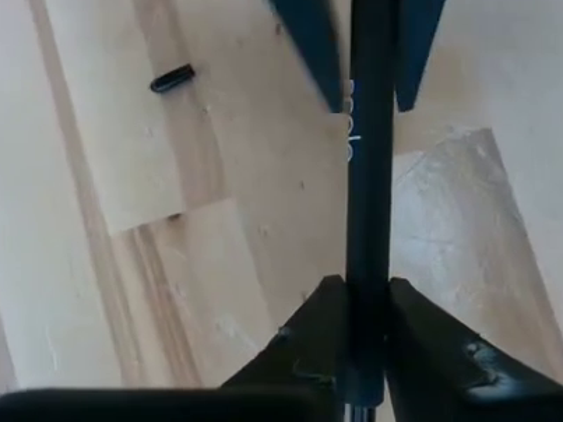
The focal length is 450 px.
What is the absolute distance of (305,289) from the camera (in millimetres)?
146

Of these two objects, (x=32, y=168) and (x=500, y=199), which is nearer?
(x=500, y=199)

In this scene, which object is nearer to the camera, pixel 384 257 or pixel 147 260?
pixel 384 257

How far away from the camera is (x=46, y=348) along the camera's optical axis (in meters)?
0.157

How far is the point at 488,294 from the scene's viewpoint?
0.137 meters

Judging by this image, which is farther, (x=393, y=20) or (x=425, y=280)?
(x=425, y=280)

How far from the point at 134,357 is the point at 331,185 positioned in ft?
0.283

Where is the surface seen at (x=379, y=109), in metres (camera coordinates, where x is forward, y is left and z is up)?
(0.095, -0.021, 0.022)

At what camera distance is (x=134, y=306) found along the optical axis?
0.503 feet

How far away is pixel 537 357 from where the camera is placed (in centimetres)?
13.4

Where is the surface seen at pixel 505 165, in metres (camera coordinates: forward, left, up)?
(0.139, -0.072, 0.015)

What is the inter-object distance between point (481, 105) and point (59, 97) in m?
0.142

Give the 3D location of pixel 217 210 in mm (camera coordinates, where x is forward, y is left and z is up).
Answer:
(152, 21, 0)

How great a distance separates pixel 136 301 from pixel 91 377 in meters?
0.030

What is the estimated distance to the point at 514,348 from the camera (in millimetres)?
135

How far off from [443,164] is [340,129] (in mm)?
35

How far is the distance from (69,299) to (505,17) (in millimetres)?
172

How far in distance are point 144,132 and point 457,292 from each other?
116 mm

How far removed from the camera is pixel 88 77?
0.162 metres

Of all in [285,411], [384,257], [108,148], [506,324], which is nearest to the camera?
[285,411]

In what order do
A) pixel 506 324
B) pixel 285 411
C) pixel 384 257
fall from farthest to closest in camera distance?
pixel 506 324
pixel 384 257
pixel 285 411

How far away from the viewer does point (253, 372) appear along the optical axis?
0.205 feet

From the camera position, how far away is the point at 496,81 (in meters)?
0.142
